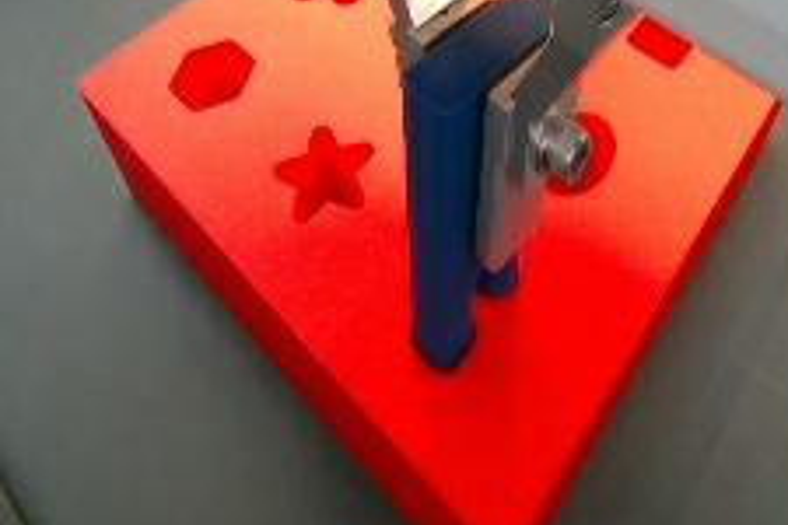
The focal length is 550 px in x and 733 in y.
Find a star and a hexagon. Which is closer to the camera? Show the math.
Star: at (327, 176), depth: about 21.2 cm
Hexagon: at (218, 78), depth: about 24.5 cm
Comparison: 21.2 < 24.5
Closer to the camera: star
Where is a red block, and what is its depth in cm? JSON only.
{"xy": [355, 358], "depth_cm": 17.0}
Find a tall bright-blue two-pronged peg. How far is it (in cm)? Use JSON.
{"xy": [443, 197], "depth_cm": 12.2}
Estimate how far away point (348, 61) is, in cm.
23.2
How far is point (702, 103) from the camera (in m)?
0.217
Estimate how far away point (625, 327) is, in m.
0.173
